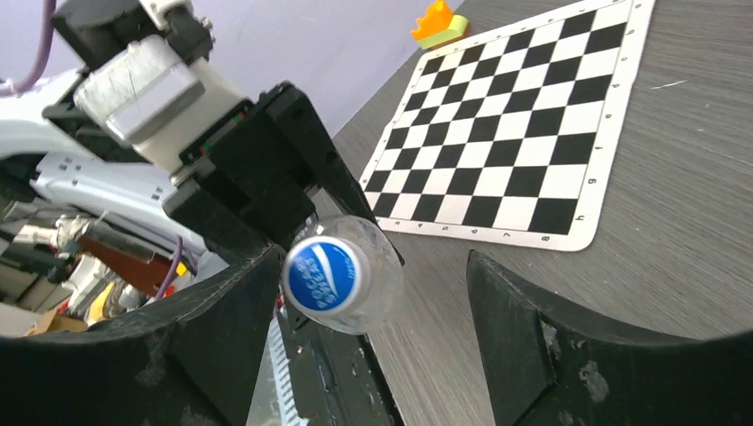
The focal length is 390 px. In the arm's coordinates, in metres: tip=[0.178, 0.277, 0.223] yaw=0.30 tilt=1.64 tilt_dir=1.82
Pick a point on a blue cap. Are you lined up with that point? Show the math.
Blue cap: at (322, 270)
Where the gripper would land if it went straight down: (370, 257)
Gap right in the picture ≈ -0.013 m
Gap up in the picture ≈ -0.008 m
Picture right, in the arm's axes = (cos(yaw), sin(yaw)) = (cos(0.30), sin(0.30)) = (0.955, 0.296)
Picture up, in the arm's axes = (-sin(yaw), cos(yaw)) = (-0.296, 0.955)
Move = gap right · picture right + gap up · picture up = -0.013 · (0.955, 0.296) + (-0.008) · (-0.296, 0.955) = (-0.010, -0.011) m
Target = tip + move = (0.178, 0.277) + (-0.010, -0.011) = (0.168, 0.266) m
Length of the move = √((-0.010)² + (-0.011)²) = 0.015 m
Lined up (within 0.02 m)? 0.015 < 0.02, so yes
